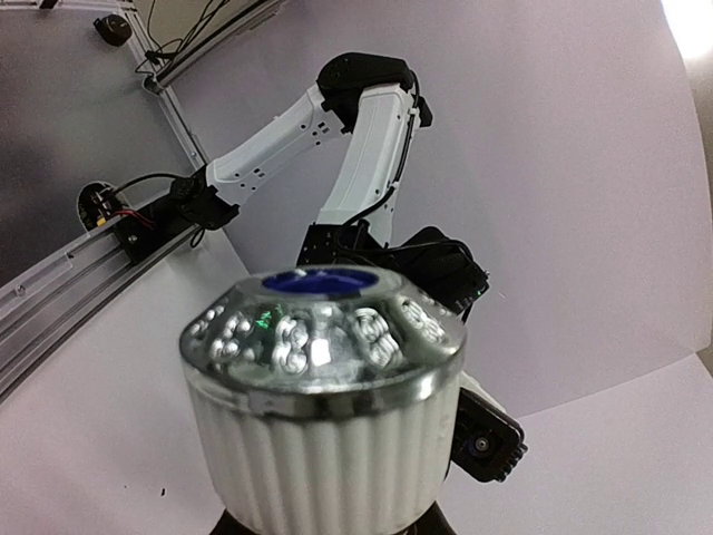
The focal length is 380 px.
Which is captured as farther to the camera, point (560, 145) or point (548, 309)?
point (548, 309)

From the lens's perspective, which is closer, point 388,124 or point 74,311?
point 388,124

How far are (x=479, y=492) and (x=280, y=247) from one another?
724mm

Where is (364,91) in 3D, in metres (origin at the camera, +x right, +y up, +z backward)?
(0.018, 0.197, -0.400)

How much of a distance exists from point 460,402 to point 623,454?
79.9 cm

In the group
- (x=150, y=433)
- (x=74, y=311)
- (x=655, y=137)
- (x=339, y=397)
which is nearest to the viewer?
(x=339, y=397)

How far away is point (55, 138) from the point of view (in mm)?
422

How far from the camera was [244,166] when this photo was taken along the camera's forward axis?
484 mm

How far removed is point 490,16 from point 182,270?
676 mm

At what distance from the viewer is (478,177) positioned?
25.41 inches

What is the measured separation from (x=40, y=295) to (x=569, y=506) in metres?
0.997

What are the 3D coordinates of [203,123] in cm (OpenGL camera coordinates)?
(-28.9, 28.9, -69.2)

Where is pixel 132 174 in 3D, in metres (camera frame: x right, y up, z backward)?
(-0.358, 0.155, -0.555)

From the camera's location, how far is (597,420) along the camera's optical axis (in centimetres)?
75.8

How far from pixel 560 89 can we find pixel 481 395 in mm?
585

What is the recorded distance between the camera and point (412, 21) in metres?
0.541

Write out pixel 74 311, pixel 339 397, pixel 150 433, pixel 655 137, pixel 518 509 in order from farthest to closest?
1. pixel 518 509
2. pixel 655 137
3. pixel 150 433
4. pixel 74 311
5. pixel 339 397

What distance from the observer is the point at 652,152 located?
0.543 meters

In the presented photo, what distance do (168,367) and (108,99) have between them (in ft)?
1.524

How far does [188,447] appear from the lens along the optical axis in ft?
1.611

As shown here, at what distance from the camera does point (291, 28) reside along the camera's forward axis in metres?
0.581

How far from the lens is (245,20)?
565mm
